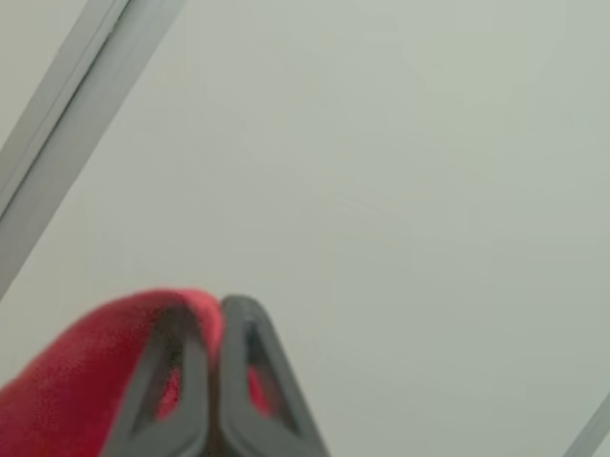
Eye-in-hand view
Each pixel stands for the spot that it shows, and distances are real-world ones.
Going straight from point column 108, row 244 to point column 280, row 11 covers 264 mm.
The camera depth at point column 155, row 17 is 642 mm.
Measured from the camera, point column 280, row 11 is 703 mm away.
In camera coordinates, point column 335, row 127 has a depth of 781 mm.
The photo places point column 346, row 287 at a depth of 864 mm.
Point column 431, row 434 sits 1041 mm from the camera.
